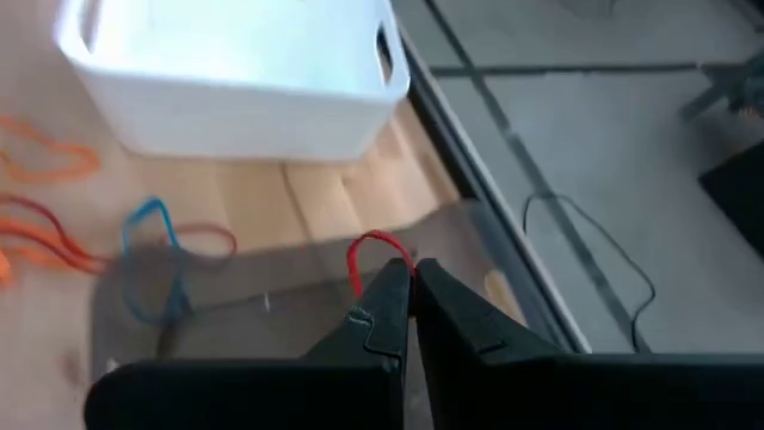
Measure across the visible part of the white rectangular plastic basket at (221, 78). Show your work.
True span ≈ 18.4 cm
Edge pixels: (82, 80), (408, 80)
Span in pixels = 408 − 82 = 326 px
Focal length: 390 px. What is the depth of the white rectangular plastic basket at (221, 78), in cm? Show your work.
Distance = focal length × true span / span in pixels = 390 × 18.4 / 326 = 22.0 cm
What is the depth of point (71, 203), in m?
0.233
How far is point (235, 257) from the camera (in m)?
0.249
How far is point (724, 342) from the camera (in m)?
1.552
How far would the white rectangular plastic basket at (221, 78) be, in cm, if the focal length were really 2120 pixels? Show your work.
Distance = focal length × true span / span in pixels = 2120 × 18.4 / 326 = 119.7 cm
